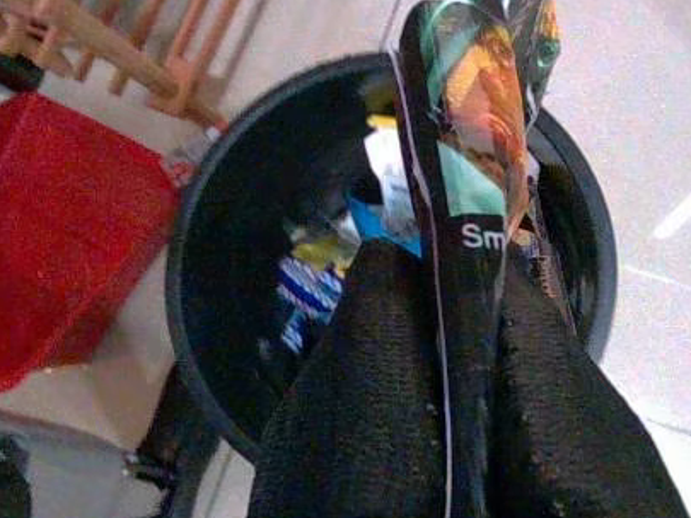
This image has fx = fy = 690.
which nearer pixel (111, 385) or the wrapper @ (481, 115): The wrapper @ (481, 115)
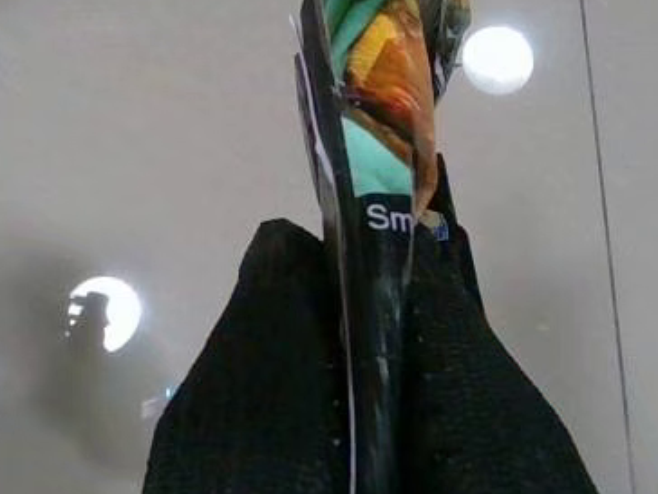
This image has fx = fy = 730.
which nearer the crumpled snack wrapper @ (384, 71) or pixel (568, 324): The crumpled snack wrapper @ (384, 71)
